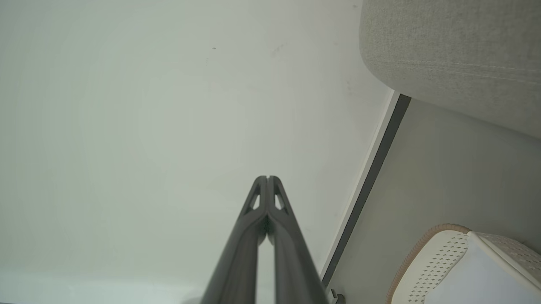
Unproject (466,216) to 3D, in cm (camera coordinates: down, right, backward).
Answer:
(14.5, 44.2, -44.1)

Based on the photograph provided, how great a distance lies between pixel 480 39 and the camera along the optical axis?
0.513 feet

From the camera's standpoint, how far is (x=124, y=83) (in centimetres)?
56.4

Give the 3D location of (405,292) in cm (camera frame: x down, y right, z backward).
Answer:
(31.9, 30.7, -43.6)

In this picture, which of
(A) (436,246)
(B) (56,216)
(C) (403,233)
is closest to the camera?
(A) (436,246)

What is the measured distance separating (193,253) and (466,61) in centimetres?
98.7

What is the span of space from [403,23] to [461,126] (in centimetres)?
40.3

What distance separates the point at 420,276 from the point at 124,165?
863 millimetres

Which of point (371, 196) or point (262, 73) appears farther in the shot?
point (371, 196)

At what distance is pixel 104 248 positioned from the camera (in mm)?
794

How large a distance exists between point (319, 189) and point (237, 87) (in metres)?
0.459

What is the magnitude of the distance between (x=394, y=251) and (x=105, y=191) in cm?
98.0

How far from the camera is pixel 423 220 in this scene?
548 millimetres

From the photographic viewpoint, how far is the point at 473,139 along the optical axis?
0.453 metres

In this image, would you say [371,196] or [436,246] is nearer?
[436,246]

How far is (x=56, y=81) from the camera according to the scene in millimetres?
538

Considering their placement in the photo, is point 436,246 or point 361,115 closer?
point 436,246

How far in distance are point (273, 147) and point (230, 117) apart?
0.548 ft

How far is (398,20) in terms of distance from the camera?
0.242m

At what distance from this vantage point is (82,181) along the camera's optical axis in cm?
66.2

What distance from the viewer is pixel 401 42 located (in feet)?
0.803

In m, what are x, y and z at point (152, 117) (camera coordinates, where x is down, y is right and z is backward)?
(-0.101, -0.343, -0.608)

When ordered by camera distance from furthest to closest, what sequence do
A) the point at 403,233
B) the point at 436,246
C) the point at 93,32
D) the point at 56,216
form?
1. the point at 56,216
2. the point at 403,233
3. the point at 93,32
4. the point at 436,246
